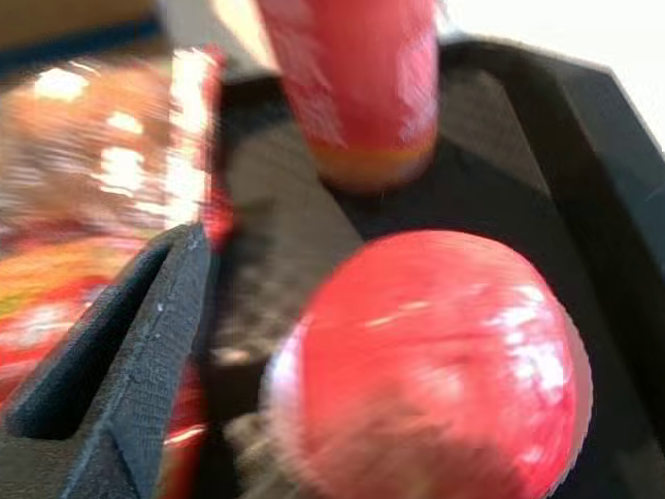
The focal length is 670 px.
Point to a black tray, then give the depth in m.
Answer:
(564, 126), 0.278 m

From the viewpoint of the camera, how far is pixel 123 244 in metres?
0.263

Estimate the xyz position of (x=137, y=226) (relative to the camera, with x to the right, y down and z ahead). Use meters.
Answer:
(-0.075, -0.009, 0.268)

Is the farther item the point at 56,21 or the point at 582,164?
the point at 56,21

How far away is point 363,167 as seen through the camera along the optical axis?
0.962ft

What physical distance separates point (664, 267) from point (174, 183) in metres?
0.187

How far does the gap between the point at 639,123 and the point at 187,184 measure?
0.184 meters

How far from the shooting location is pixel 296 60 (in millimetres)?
257

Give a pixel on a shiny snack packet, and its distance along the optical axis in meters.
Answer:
(79, 156), 0.278 meters

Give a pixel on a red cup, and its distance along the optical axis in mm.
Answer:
[357, 42], 243 mm

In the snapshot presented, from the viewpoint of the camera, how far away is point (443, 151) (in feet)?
1.037

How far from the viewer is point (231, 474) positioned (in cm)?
22.6

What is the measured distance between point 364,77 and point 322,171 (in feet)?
0.206

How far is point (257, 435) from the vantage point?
0.233 m

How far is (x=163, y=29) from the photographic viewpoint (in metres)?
0.422

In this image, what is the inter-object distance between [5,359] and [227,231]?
10.0 cm

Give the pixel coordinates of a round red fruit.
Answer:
(428, 389)

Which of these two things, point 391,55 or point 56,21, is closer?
point 391,55

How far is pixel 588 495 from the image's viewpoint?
20.4cm

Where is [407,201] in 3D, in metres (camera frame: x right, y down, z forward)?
(0.034, -0.022, 0.298)
